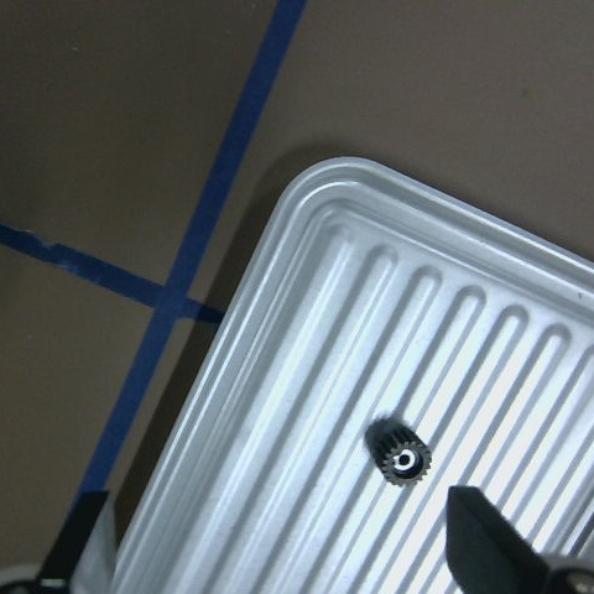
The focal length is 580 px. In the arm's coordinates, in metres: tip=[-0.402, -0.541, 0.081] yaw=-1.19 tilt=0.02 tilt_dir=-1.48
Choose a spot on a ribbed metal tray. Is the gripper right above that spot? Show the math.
Ribbed metal tray: at (389, 300)
Going straight down, the gripper lands at: (259, 411)
Error right in the image ≈ 0.054 m
Error up in the image ≈ 0.045 m
Image right, in the arm's axes = (cos(yaw), sin(yaw)) = (cos(-1.19), sin(-1.19)) = (0.372, -0.928)
Image up, in the arm's axes = (-sin(yaw), cos(yaw)) = (0.928, 0.372)
Move = error right × image right + error up × image up = 0.054 × (0.372, -0.928) + 0.045 × (0.928, 0.372) = (0.062, -0.033) m
Target = tip + move = (-0.402, -0.541) + (0.062, -0.033) = (-0.340, -0.574) m
Length of the move = √(0.062² + (-0.033)²) = 0.070 m
Lined up (within 0.02 m)? 0.070 ≥ 0.02, so no
